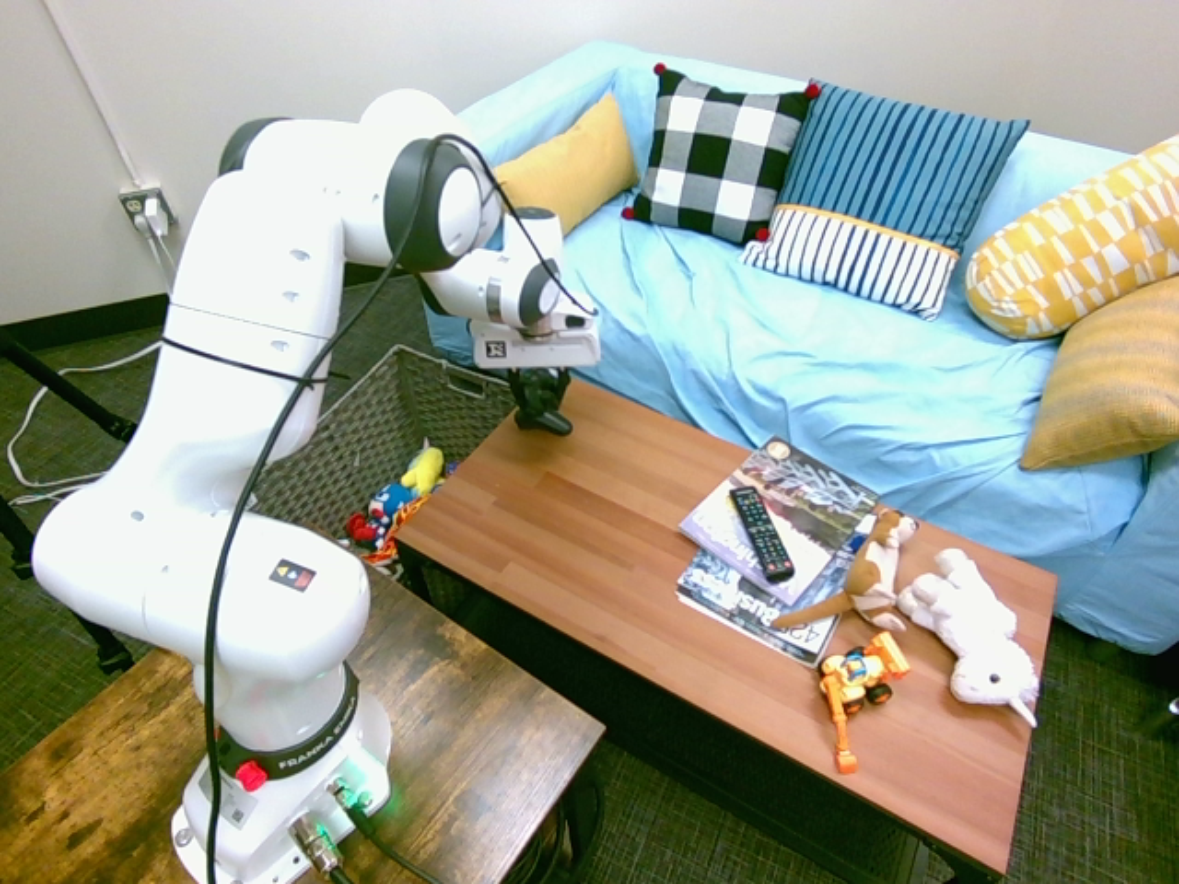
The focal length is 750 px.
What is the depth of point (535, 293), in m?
0.98
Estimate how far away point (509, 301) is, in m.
0.99
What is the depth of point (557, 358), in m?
1.19
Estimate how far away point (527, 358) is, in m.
1.18
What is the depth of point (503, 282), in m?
0.98
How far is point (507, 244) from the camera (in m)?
1.05
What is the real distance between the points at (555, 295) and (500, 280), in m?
0.09
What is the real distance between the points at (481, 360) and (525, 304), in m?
0.22
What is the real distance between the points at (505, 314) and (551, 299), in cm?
6.9
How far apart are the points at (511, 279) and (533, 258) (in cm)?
4.5
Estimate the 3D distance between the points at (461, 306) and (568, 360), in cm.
23.4
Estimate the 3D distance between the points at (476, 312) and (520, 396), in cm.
25.6
